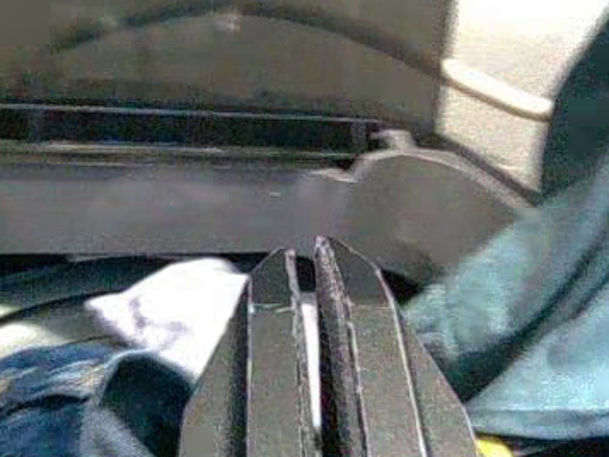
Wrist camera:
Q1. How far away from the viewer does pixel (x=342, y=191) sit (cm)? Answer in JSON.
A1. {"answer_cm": 48.3}

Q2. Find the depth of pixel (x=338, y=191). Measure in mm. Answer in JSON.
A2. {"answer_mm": 483}

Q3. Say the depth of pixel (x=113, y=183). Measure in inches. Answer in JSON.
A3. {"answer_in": 17.5}

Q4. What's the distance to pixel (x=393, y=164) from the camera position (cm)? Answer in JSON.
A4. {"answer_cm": 48.1}

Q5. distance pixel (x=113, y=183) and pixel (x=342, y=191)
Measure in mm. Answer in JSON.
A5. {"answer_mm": 154}

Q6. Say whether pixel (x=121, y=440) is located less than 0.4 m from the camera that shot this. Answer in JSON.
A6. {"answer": true}

